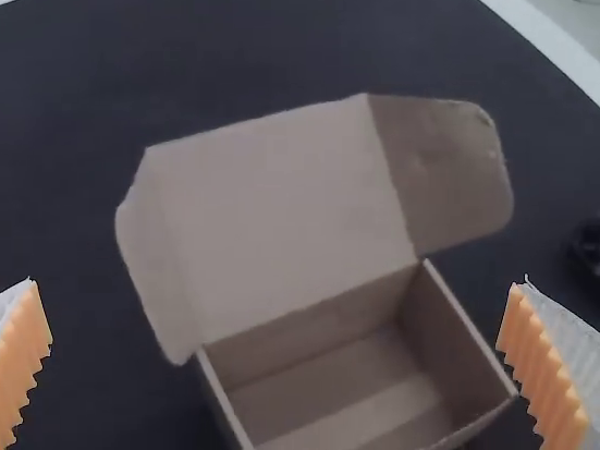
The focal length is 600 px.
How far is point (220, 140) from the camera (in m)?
0.37
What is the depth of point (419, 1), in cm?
84.4
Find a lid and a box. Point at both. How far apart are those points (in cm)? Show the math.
Lid: at (255, 220), depth ~ 37.8 cm
Box: at (274, 234), depth ~ 38.1 cm
Difference in the image plane ~ 1.5 cm
Depth difference = 38.1 - 37.8 = 0.3 cm
Straight-line distance = sqrt(difference in the image plane**2 + depth difference**2) = sqrt(1.5**2 + 0.3**2) = 1.5 cm
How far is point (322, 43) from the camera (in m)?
0.74
